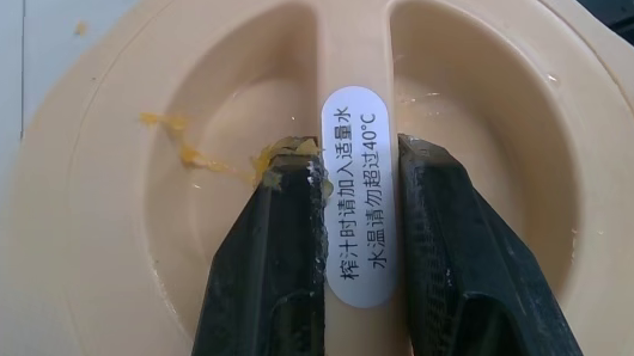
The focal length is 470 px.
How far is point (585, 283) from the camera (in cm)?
8.9
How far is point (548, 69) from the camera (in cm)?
10.6
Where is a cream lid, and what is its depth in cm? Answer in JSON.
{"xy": [525, 124], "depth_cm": 10.9}
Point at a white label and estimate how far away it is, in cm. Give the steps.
Location: (355, 196)
Edge pixels: (355, 86), (363, 307)
Size in pixels = sqrt((363 - 355)**2 + (307 - 86)**2) = 221 px
Real size ~ 4.2 cm
Distance = focal length * real size / size in pixels = 470 * 4.2 / 221 = 8.9 cm
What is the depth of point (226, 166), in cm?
11.4
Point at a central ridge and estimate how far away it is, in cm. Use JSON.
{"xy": [353, 54], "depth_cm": 10.2}
